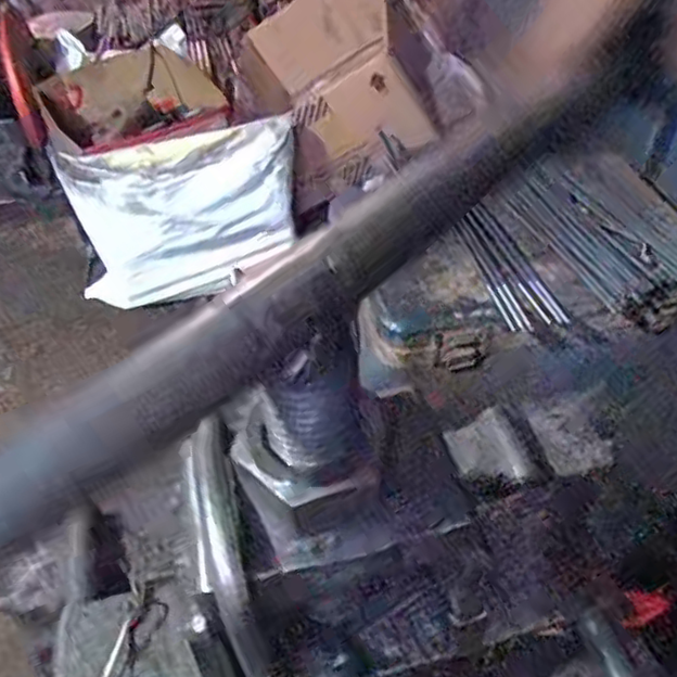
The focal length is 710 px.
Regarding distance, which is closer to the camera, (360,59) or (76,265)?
(76,265)

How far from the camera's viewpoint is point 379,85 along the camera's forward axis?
4.209ft

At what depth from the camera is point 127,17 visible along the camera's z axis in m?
2.317

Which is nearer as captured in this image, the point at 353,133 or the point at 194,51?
the point at 353,133

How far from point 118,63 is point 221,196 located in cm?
63.1

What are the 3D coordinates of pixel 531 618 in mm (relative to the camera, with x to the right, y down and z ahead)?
(92, 134, 338)

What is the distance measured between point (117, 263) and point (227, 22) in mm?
1101

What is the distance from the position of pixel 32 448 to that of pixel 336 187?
138.8 cm

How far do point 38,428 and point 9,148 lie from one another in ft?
6.139

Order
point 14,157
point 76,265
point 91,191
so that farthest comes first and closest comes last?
1. point 14,157
2. point 76,265
3. point 91,191

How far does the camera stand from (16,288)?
1.445m

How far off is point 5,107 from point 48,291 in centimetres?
53.7

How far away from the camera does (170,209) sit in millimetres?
1240

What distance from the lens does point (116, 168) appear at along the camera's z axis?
1.248m

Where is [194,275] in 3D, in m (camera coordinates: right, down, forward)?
(-0.278, -0.123, 1.370)

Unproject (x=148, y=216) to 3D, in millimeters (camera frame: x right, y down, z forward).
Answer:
(-346, -222, 1290)

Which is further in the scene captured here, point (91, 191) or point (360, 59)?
point (360, 59)

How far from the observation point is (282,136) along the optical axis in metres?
1.296

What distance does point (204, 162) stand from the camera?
128.4 centimetres

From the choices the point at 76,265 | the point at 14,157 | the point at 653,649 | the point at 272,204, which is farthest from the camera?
the point at 14,157

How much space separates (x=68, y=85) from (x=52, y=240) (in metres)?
0.335

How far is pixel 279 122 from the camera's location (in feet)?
4.225

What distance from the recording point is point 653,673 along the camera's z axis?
0.322m
